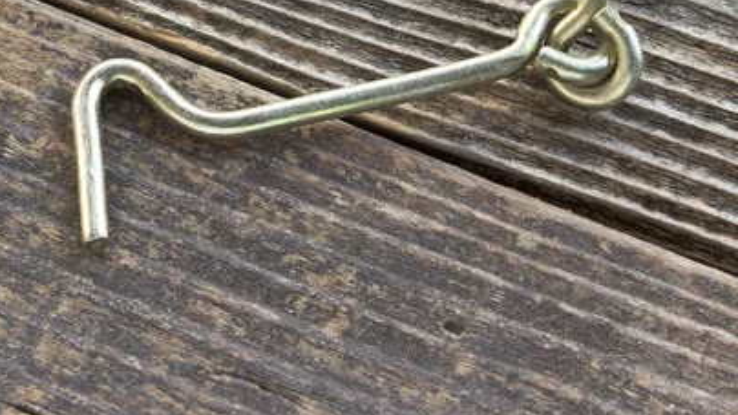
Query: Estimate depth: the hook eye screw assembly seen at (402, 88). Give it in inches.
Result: 9.7 in
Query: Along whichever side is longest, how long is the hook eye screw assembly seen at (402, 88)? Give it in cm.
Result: 7.7 cm
